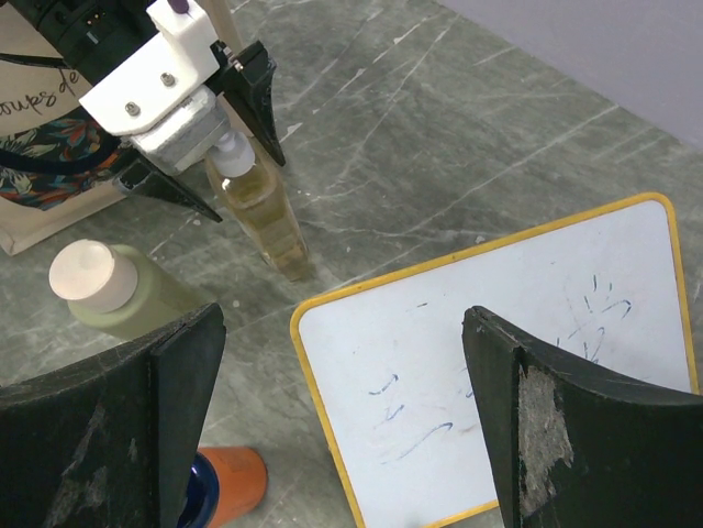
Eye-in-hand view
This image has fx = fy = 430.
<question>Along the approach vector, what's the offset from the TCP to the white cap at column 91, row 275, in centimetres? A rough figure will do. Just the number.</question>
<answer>10</answer>
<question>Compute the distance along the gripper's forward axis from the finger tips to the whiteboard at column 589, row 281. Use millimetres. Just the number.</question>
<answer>113</answer>
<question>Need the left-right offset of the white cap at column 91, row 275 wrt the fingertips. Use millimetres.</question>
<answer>left 187</answer>
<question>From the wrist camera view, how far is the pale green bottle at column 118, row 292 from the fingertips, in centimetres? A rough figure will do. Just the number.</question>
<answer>24</answer>
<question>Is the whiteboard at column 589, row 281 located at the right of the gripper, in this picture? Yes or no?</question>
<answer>Yes</answer>
